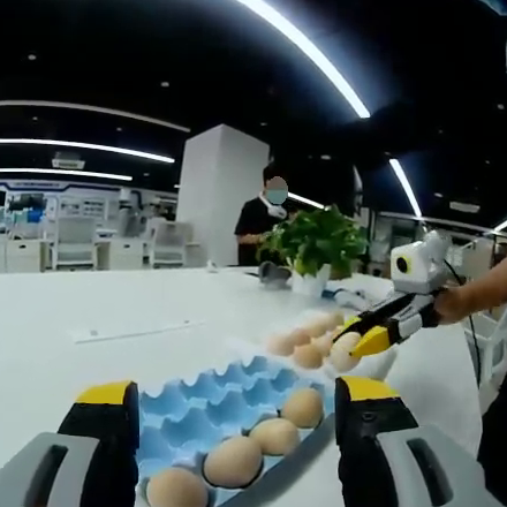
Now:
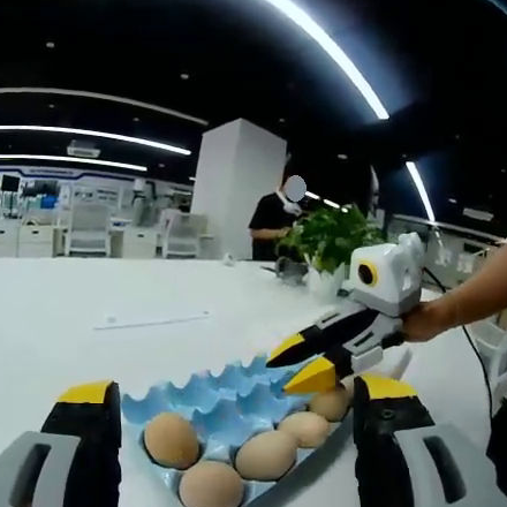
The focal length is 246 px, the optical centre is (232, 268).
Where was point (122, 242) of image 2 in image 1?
[109, 253]
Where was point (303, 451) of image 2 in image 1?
[271, 457]
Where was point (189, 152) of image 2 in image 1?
[173, 160]
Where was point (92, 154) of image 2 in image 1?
[77, 166]
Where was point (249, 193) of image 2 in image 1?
[233, 198]
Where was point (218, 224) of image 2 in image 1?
[203, 231]
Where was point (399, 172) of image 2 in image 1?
[382, 170]
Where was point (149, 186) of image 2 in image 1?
[134, 195]
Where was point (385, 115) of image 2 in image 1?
[366, 114]
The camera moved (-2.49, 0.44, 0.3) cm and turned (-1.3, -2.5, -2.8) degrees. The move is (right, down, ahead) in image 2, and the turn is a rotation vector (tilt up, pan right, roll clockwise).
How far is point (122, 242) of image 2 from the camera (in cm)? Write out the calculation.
Same point in image 1: (109, 253)
Lens distortion: too large to triangulate
Depth ≈ 245.3 cm
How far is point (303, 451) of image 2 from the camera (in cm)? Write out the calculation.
Same point in image 1: (271, 457)
Lens distortion: too large to triangulate
Depth ≈ 14.6 cm
